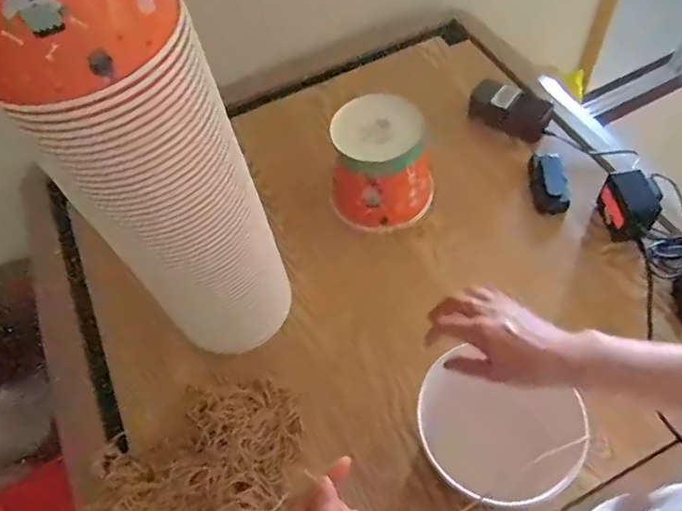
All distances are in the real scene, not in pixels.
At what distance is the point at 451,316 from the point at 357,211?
1.217ft

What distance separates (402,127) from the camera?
0.77 meters

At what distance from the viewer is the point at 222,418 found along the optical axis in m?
0.64

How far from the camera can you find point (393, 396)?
66.5cm

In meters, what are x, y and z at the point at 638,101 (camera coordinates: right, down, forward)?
(1.275, -0.658, 2.259)

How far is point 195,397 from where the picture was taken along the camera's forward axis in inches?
26.30

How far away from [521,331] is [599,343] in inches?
2.49

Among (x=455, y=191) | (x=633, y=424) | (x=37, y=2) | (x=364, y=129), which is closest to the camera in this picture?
(x=37, y=2)

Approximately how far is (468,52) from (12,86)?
83.5 centimetres

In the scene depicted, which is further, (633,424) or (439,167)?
(439,167)

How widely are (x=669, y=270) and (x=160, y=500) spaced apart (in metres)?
0.71

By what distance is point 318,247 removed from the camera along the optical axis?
80.7 centimetres

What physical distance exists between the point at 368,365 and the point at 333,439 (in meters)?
0.10

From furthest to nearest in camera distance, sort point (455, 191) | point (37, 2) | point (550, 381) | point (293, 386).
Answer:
1. point (455, 191)
2. point (293, 386)
3. point (550, 381)
4. point (37, 2)

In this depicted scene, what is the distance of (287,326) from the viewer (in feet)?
2.44

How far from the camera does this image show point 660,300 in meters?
0.71

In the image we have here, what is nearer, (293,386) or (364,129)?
(293,386)

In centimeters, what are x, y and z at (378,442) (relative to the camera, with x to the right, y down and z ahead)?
(4.6, 23.0, 64.1)

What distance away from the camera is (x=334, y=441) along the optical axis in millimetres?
645

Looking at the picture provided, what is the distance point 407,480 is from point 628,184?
0.50 meters

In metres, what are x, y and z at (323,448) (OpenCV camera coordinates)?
(-0.021, 0.235, 0.639)

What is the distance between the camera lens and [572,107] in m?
0.92

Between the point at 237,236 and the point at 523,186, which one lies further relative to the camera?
the point at 523,186
